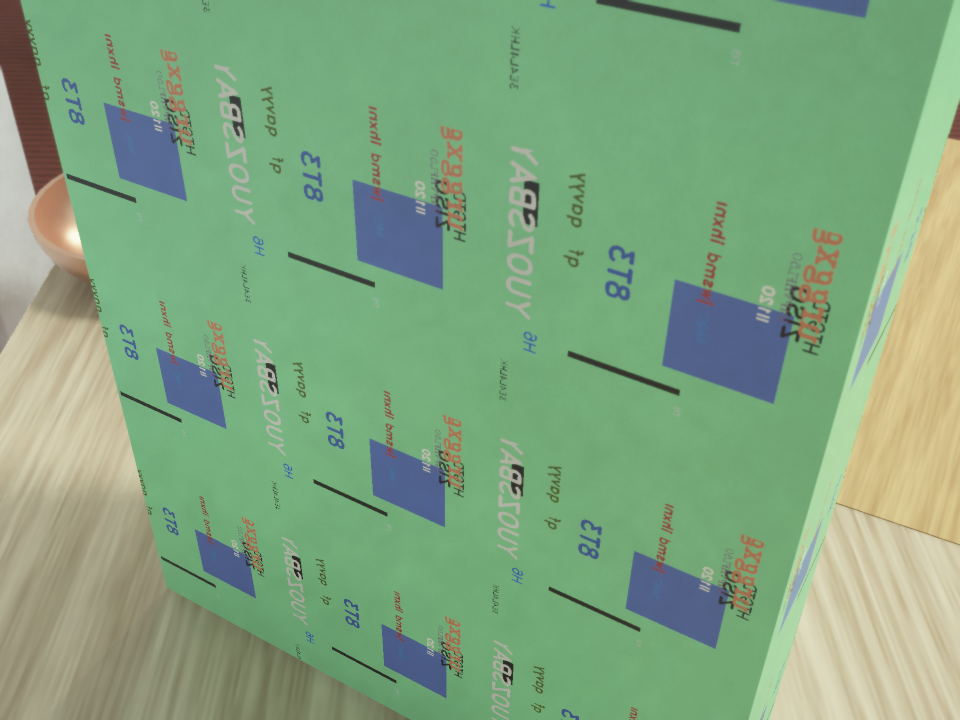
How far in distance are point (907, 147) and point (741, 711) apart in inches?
5.94

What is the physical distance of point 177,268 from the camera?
283 millimetres

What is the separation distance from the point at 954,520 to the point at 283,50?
0.33 m

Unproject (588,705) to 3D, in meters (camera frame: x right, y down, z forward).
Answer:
(0.030, 0.095, 0.291)

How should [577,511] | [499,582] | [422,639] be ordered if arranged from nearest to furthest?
1. [577,511]
2. [499,582]
3. [422,639]

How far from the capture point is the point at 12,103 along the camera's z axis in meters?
2.41

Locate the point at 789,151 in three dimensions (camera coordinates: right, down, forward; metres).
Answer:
(0.052, -0.035, 0.177)

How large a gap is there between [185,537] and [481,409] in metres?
0.16

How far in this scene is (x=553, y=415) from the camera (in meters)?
0.24

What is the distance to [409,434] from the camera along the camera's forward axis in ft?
0.88

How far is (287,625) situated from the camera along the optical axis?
0.36 m

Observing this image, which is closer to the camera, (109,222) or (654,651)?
(654,651)

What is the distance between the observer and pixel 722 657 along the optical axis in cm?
25.2

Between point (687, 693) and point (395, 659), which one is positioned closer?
point (687, 693)

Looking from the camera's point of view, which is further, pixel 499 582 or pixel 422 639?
pixel 422 639

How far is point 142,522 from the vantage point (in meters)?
0.42

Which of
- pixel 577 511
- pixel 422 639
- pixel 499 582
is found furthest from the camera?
pixel 422 639

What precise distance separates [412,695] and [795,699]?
0.13 meters

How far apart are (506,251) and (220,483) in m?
0.15

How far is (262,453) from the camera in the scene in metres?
0.31

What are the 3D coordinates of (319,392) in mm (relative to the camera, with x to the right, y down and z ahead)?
(-42, 9, 279)

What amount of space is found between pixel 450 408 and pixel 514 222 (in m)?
0.06

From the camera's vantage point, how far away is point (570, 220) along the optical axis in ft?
0.68
